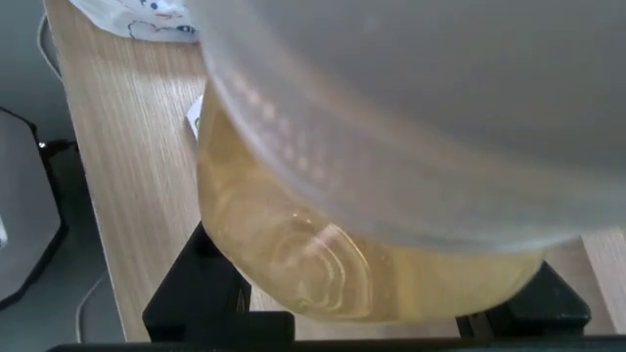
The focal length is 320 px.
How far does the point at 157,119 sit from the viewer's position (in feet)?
1.06

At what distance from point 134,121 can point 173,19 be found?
11.5 centimetres

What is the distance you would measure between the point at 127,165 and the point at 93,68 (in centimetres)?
9.8

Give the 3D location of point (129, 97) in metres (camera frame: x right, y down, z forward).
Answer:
(-0.180, -0.076, 0.312)

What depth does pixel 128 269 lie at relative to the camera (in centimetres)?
28.2

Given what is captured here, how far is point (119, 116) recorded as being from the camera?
0.30m

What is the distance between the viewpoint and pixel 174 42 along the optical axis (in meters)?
0.35

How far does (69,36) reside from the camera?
0.29m

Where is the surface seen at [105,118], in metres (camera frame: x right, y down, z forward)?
(-0.194, -0.052, 0.297)

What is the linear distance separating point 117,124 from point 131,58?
73 millimetres

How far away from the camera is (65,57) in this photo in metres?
0.29

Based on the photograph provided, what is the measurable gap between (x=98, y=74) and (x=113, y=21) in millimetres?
61

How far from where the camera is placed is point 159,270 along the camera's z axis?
29.5 centimetres

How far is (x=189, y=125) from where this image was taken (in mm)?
337

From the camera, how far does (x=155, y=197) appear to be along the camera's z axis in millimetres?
306

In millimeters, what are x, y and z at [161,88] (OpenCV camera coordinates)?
(-156, -89, 331)

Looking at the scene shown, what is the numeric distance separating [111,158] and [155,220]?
69 millimetres
